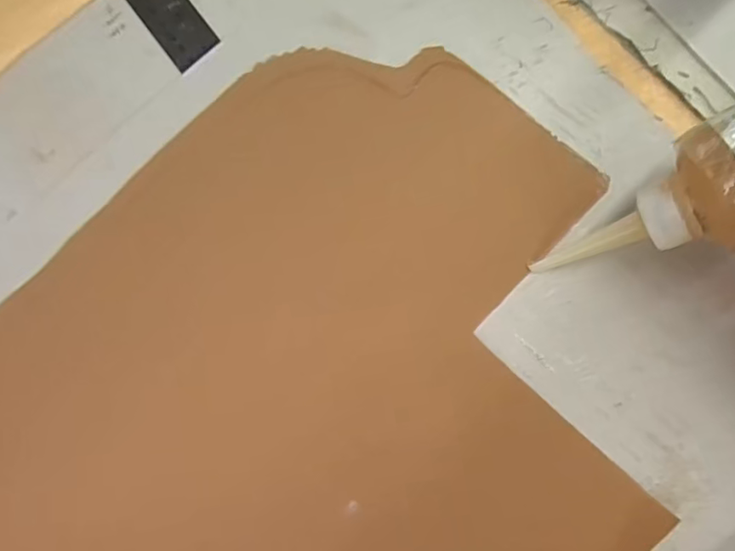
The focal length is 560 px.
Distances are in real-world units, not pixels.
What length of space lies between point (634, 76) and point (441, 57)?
10.4 centimetres

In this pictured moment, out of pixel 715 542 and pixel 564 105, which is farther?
pixel 564 105

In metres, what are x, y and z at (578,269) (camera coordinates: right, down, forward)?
(0.108, -0.002, 0.287)

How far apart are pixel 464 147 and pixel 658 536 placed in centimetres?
21.4

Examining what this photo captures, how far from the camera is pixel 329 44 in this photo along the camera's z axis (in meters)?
0.325

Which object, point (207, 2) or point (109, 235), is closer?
point (109, 235)

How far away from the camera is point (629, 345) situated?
0.280 m

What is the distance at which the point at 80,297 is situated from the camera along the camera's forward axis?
301 mm

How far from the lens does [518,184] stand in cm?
29.9

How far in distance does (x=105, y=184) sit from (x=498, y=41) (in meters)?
0.229

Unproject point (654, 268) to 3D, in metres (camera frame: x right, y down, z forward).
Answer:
(0.147, -0.003, 0.286)

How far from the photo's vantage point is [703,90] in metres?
0.307

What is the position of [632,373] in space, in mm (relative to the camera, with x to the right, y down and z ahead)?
(134, 50, 277)

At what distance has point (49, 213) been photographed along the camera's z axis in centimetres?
31.6

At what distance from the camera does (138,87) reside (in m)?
0.327

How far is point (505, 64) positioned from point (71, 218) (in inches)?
9.96

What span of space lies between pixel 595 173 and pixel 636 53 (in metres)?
0.071

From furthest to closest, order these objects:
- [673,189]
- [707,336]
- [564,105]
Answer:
[564,105], [707,336], [673,189]

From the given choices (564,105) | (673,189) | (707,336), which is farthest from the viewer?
(564,105)

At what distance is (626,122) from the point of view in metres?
0.307

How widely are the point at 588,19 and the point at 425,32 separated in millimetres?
89

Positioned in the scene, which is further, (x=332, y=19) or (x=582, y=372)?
(x=332, y=19)

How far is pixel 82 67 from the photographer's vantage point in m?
0.330
